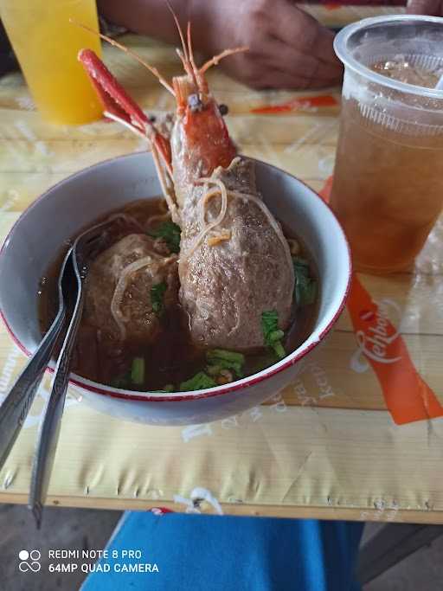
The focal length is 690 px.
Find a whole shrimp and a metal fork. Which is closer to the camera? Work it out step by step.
Whole shrimp: at (211, 208), depth ≈ 35.4 cm
Metal fork: at (64, 362), depth ≈ 29.8 cm
Comparison: 29.8 < 35.4
Answer: metal fork
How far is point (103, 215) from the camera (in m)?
0.41
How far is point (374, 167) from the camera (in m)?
0.39
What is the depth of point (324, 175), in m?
0.49
